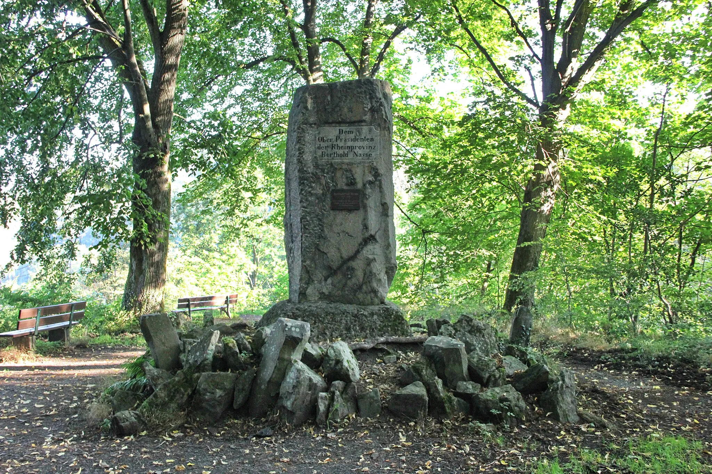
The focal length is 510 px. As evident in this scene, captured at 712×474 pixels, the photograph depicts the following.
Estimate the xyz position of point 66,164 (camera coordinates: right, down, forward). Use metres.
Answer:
(-6.14, -1.53, 10.81)

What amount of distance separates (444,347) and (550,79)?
7.53 meters

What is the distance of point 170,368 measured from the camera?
5219 mm

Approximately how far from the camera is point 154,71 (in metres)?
10.8

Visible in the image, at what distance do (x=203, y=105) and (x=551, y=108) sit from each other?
31.4 feet

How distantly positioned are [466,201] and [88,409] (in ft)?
27.6

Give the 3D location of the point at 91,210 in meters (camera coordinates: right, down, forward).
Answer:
(-4.18, -0.42, 8.07)

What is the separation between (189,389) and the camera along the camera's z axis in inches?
183

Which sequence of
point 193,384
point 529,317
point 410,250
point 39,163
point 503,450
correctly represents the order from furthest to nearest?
point 410,250 > point 39,163 > point 529,317 > point 193,384 > point 503,450

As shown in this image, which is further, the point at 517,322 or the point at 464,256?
the point at 464,256

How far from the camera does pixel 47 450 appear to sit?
415 cm

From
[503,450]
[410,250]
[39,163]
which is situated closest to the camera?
[503,450]

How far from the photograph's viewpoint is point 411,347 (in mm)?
5906

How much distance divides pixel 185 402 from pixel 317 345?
1368 millimetres

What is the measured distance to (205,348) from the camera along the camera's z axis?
16.1 ft

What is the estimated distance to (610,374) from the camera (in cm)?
647

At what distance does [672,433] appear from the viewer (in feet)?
13.8

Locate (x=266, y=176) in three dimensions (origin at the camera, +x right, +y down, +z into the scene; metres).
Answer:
(-2.78, -1.89, 15.84)

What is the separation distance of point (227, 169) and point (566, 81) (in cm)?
726

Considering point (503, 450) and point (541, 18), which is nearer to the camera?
point (503, 450)

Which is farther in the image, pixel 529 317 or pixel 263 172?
pixel 263 172

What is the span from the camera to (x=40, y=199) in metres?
9.24

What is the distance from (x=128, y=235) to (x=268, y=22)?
6976 millimetres
